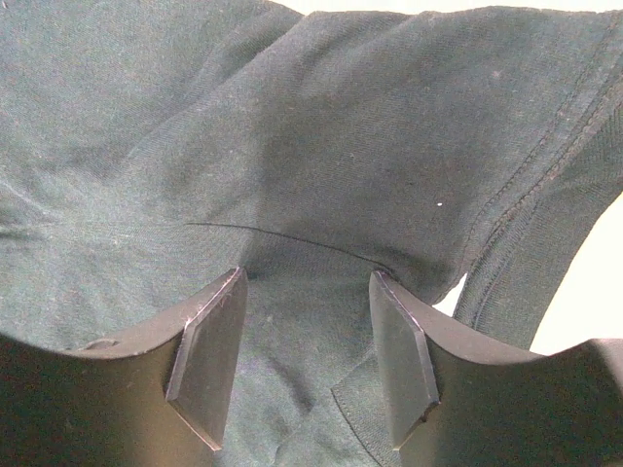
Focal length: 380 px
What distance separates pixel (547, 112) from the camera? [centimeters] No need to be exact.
Pixel (547, 112) sits about 12 centimeters away.
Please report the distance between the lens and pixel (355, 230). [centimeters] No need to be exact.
It's about 14 centimeters away.
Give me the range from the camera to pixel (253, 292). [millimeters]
About 158 millimeters.
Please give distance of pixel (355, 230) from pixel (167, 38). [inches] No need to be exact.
4 inches or so.
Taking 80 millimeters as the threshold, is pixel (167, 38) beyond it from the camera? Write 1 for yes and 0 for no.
1
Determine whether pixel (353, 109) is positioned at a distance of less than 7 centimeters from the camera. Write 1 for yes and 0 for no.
0
